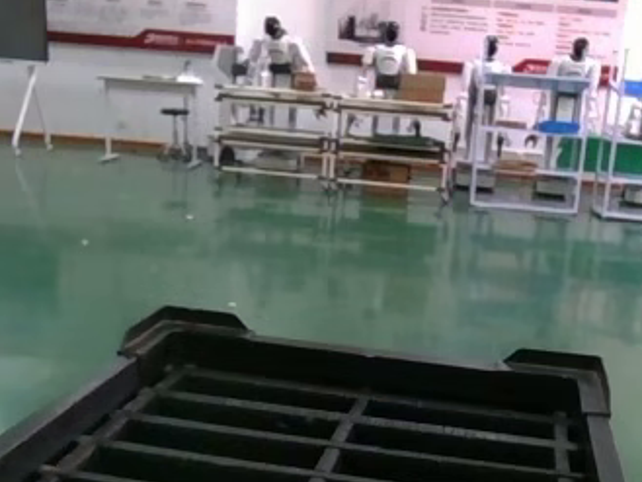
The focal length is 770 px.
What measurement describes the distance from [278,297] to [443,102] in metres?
2.90

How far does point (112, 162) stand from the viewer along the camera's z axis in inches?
257.13

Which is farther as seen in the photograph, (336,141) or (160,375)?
(336,141)

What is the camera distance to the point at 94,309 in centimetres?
332.3

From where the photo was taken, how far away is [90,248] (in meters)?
4.17

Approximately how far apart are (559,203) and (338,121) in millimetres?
1826

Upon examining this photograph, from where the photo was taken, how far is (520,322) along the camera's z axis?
3.43 m

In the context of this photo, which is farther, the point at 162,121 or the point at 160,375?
the point at 162,121

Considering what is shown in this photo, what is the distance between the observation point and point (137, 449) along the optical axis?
1.508 ft

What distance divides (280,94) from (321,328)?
3.21 m

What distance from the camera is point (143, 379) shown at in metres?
0.55

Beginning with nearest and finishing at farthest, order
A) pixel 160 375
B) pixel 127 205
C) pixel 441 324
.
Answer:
pixel 160 375, pixel 441 324, pixel 127 205

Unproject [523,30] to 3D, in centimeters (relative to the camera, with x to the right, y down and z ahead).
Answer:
(161.7, -166.9, 613.2)

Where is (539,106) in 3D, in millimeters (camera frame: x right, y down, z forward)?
(1698, -1042, 5928)

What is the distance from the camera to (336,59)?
254.24 inches

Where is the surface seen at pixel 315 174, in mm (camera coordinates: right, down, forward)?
(-35, -527, 6323)

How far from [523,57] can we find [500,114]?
1.772ft

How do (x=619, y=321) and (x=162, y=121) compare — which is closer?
(x=619, y=321)

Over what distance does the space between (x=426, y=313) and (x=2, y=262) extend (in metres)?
2.06

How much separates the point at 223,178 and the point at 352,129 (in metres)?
1.09

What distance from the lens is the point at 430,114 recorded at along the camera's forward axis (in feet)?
19.09

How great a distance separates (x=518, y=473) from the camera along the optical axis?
0.44 m

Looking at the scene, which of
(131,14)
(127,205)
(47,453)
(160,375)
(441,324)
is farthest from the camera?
(131,14)
